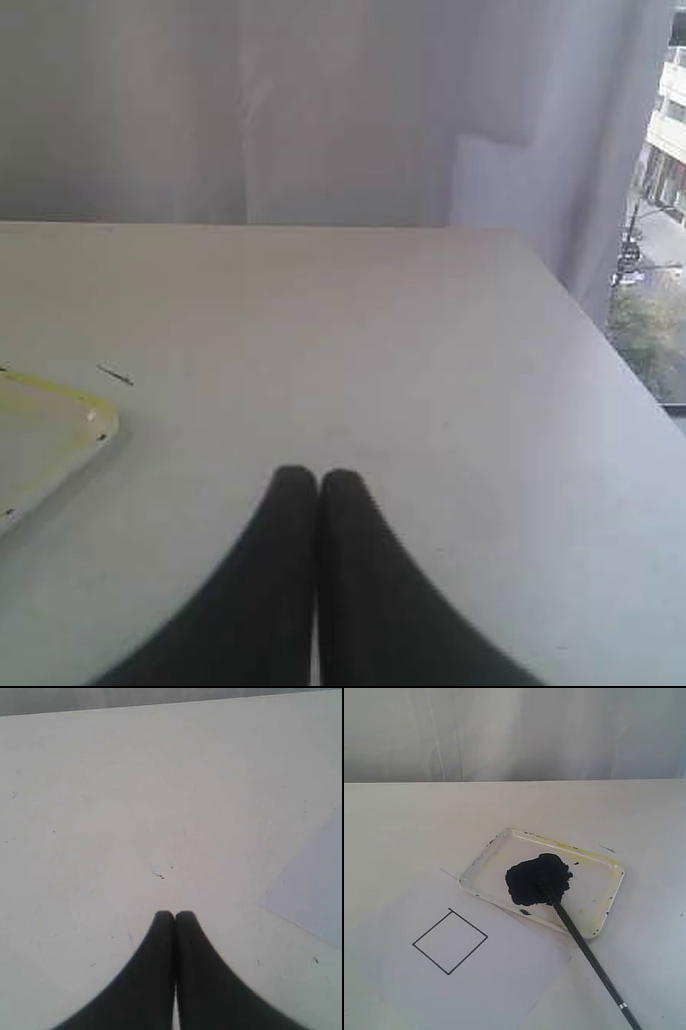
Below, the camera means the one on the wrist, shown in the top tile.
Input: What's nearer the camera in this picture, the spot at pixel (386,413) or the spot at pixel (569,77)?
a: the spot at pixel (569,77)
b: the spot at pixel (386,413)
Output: b: the spot at pixel (386,413)
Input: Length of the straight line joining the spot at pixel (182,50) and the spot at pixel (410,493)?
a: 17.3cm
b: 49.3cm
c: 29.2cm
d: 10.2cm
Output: b: 49.3cm
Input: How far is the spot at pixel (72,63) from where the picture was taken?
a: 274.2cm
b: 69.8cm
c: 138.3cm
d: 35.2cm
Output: b: 69.8cm
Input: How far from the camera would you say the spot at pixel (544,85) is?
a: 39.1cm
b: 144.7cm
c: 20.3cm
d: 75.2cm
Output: d: 75.2cm
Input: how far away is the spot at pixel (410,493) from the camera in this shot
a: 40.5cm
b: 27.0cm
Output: a: 40.5cm
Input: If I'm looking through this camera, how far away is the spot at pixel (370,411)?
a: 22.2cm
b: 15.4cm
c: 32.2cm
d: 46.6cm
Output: d: 46.6cm
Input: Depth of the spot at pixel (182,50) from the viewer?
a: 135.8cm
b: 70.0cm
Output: b: 70.0cm
